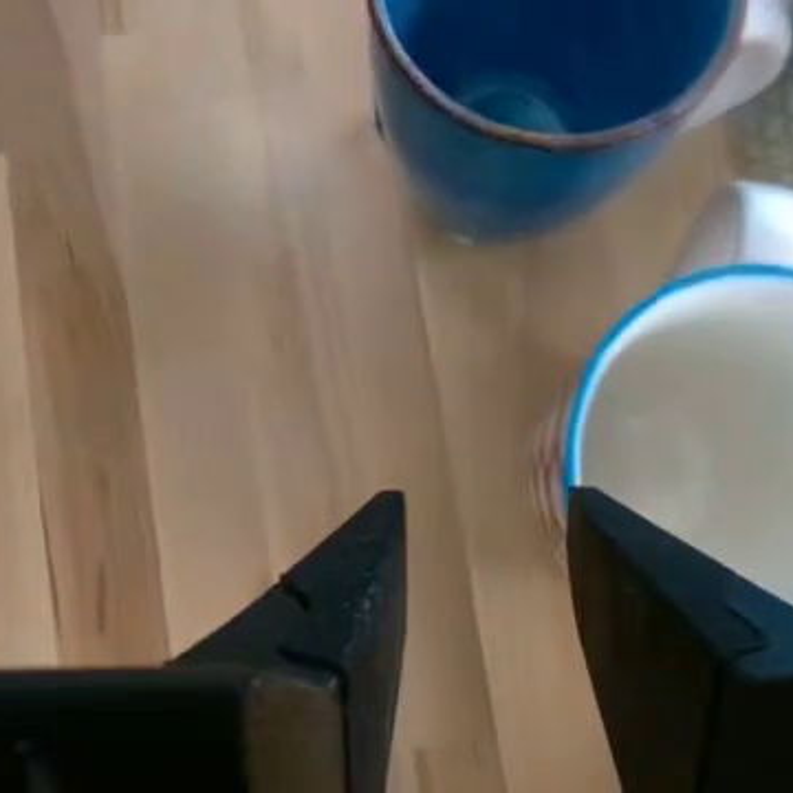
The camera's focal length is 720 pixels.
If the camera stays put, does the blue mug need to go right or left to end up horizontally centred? left
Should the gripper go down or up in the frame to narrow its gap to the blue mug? up
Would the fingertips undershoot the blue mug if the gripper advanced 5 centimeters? yep
